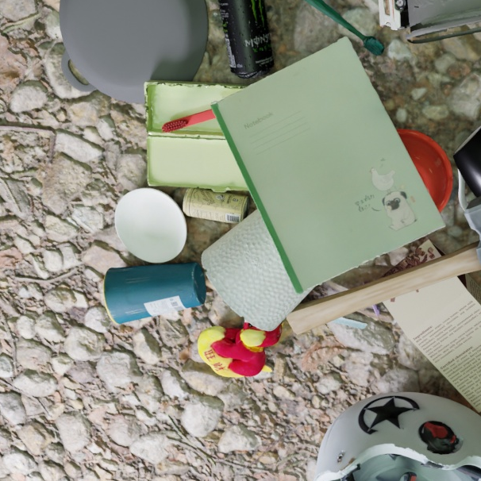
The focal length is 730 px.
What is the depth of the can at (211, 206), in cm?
93.9
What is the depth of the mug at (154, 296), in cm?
97.7
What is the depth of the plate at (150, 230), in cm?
96.7
